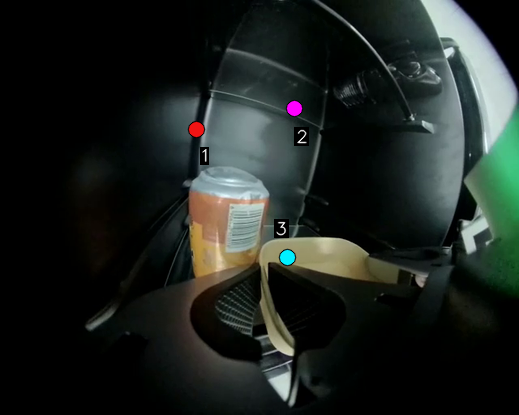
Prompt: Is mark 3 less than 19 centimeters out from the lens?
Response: yes

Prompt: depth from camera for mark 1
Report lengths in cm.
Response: 19.7 centimeters

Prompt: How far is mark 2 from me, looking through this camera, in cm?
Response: 24.5 centimeters

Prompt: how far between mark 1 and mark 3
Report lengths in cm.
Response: 27.0 centimeters

